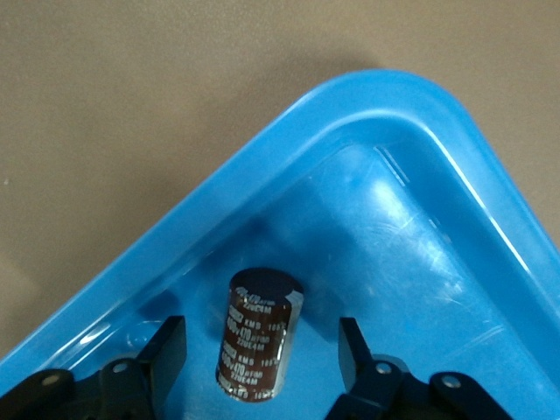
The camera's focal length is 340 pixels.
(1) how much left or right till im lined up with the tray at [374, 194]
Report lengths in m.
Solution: Approximately 0.047 meters to the right.
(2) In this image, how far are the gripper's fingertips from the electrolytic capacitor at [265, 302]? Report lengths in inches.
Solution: Close to 2.0 inches.
